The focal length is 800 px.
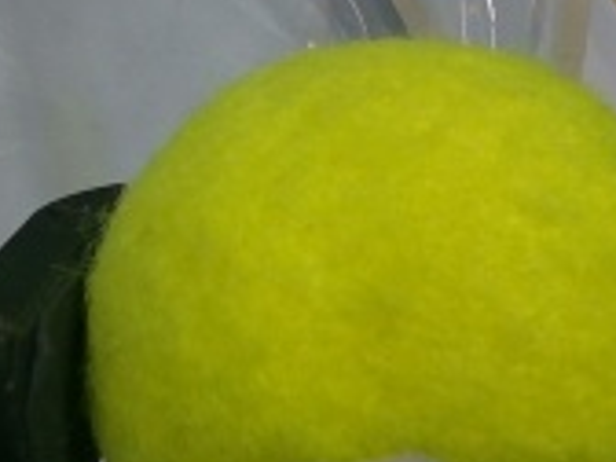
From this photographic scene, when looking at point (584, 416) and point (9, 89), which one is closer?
point (584, 416)

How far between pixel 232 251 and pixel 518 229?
2.3cm

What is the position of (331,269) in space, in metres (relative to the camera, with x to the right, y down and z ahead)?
(0.002, 0.003, 0.064)

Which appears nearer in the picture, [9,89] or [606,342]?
[606,342]

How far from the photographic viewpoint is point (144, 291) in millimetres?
71

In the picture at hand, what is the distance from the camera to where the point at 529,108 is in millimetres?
73

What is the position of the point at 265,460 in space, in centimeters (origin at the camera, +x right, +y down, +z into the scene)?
(-0.3, 1.8, 6.3)

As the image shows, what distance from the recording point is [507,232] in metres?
0.064

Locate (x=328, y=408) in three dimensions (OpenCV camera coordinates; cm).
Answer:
(0.2, 1.4, 6.2)

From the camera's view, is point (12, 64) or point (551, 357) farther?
point (12, 64)

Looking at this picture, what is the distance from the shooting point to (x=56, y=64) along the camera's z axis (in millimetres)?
331

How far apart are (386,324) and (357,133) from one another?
0.058 ft

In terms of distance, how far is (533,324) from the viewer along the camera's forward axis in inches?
2.43

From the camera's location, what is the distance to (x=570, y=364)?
62 mm

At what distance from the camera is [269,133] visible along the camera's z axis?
0.072 metres

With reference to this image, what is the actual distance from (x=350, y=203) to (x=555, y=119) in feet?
0.073

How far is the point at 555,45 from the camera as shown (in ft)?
0.815

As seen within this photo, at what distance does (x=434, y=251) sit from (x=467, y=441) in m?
0.015

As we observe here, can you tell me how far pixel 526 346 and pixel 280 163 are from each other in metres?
0.025

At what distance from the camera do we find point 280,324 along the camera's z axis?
0.063 m

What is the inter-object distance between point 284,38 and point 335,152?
29.6 centimetres
